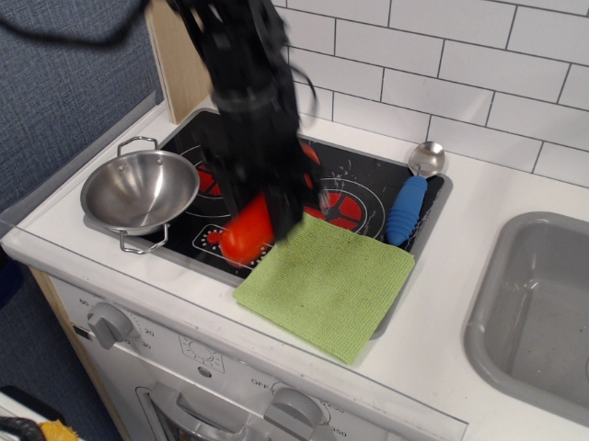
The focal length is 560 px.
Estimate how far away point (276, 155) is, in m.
0.353
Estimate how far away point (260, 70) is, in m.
0.331
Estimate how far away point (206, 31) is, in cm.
31.3
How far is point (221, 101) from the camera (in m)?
0.329
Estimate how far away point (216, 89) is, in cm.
33.2
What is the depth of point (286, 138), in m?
0.365
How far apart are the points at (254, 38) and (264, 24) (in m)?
0.011
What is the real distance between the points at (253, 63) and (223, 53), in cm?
1.8
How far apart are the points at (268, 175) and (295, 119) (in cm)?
4.2
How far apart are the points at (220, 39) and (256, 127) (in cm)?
5.7
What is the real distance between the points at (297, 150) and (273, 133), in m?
0.020
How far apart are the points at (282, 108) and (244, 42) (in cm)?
6.2
